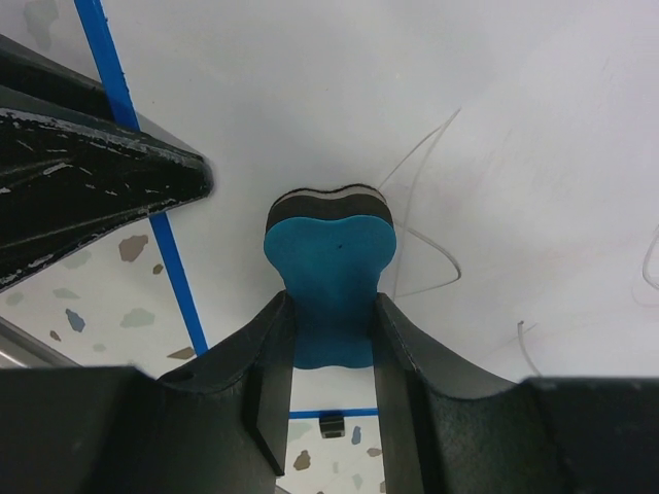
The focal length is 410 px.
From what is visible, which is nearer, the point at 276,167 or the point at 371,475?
the point at 276,167

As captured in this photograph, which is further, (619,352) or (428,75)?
(619,352)

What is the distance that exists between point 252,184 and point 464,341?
11.0 cm

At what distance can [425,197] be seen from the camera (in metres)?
0.13

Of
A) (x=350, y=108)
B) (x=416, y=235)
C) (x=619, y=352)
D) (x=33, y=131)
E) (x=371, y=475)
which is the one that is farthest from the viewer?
(x=371, y=475)

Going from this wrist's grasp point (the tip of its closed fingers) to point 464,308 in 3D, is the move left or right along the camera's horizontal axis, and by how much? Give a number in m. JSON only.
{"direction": "right", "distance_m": 0.052}

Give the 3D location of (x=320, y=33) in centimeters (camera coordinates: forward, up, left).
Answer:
(10.0, 5.5, 0.4)

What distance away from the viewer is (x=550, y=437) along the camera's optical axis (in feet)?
0.11

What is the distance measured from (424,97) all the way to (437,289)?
73 millimetres

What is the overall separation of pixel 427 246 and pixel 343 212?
43mm

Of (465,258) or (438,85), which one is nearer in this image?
(438,85)

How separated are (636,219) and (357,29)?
0.11 m

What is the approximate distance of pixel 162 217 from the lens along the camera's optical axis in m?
0.13

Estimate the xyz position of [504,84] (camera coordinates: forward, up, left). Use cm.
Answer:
(10.9, 4.6, -4.5)

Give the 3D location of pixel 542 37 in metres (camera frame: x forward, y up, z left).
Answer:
(0.102, 0.055, -0.052)

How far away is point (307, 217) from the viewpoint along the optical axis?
11.1 centimetres

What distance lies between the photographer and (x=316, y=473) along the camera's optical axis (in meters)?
0.28

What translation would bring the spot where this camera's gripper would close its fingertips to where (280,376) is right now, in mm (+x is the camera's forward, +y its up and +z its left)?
(-37, -16, 14)

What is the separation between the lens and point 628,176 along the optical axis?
0.13 meters

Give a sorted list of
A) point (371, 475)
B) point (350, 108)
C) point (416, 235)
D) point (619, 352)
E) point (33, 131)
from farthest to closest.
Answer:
point (371, 475), point (619, 352), point (416, 235), point (350, 108), point (33, 131)

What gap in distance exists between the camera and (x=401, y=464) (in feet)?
0.29

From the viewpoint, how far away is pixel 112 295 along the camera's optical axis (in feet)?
0.76

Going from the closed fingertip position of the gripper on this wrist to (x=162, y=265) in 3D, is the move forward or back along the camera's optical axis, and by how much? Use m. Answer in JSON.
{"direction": "forward", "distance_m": 0.077}

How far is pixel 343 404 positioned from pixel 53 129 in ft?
0.54

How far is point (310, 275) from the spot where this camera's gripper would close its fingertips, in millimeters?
29

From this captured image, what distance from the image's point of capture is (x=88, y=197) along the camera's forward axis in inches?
4.27

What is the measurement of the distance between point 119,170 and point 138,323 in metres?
0.16
